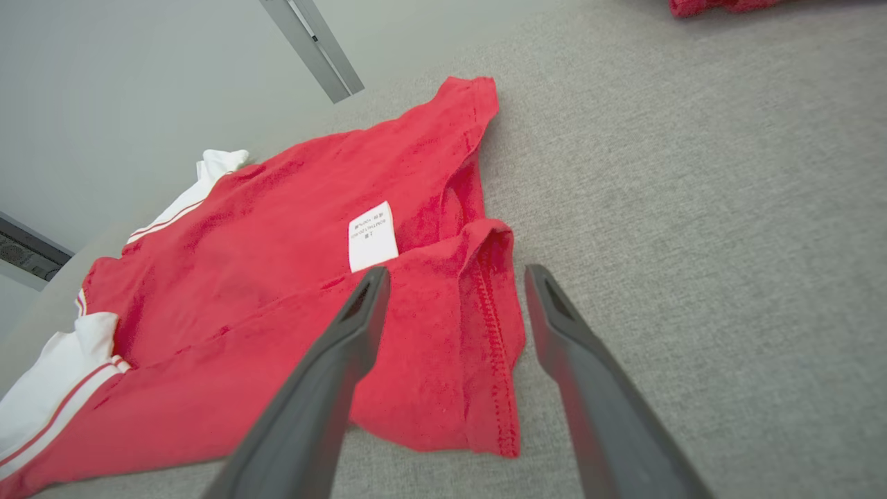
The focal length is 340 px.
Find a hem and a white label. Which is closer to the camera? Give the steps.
Hem: pixel (495, 326), depth ≈ 13.8 cm
White label: pixel (372, 233), depth ≈ 17.8 cm
Compare the depths: 13.8 < 17.8
Closer: hem
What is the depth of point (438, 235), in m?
0.175
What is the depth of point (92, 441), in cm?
19.2
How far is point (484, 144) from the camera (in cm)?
22.1
